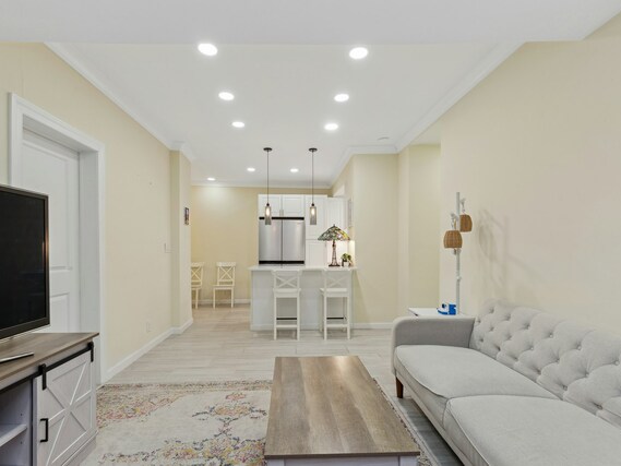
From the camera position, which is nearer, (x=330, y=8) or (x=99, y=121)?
(x=330, y=8)

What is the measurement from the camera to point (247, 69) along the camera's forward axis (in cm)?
275

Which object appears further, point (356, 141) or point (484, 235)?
point (356, 141)

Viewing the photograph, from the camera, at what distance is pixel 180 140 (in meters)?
4.66

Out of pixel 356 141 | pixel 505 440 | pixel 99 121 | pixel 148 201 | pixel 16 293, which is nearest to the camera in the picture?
pixel 505 440

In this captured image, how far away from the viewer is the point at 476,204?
301 cm

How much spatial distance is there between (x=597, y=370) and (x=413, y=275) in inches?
118

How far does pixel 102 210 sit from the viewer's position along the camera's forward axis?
293 cm

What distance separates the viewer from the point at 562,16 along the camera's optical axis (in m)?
1.79

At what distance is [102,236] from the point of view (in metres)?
2.92

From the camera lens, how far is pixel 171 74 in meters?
2.80

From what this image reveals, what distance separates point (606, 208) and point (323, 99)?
2.47 metres

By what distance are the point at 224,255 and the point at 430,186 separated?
4757 millimetres

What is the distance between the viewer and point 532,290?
2344mm

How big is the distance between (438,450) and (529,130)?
7.29ft

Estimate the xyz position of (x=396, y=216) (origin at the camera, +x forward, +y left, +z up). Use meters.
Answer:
(5.14, -1.33, 0.26)

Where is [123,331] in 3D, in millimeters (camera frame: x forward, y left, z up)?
(3360, 1970, -1035)

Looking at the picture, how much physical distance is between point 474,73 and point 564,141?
45.9 inches

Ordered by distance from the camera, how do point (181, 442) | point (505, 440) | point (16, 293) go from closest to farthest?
point (505, 440) < point (16, 293) < point (181, 442)

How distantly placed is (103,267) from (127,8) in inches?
86.2

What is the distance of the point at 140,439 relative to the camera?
2125 millimetres

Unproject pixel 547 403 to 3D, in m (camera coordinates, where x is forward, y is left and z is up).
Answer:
(1.60, -1.12, -0.81)

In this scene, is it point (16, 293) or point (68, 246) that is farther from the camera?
point (68, 246)
